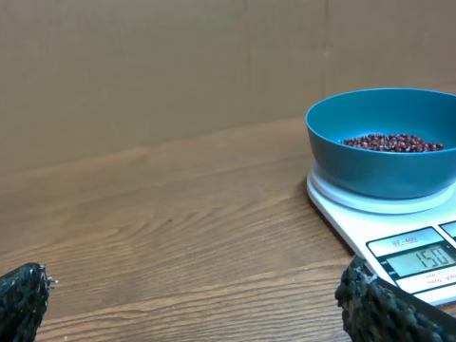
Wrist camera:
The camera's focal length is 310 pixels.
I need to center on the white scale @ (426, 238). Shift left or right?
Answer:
right
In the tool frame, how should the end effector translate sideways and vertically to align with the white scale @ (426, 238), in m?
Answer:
0.208 m right / 0.105 m down
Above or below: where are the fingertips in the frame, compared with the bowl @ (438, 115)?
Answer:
below
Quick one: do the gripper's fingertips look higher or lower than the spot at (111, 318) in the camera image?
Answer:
higher
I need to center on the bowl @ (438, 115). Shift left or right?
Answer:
right
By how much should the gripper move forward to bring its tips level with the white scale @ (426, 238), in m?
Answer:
0.154 m
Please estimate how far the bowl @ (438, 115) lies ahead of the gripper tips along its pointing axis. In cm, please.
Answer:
26.9 cm
